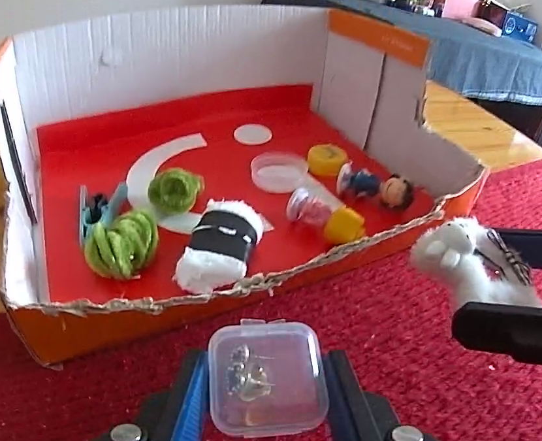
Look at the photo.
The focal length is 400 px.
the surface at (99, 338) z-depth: 0.152 m
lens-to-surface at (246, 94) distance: 0.355 m
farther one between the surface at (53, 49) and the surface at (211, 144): The surface at (211, 144)
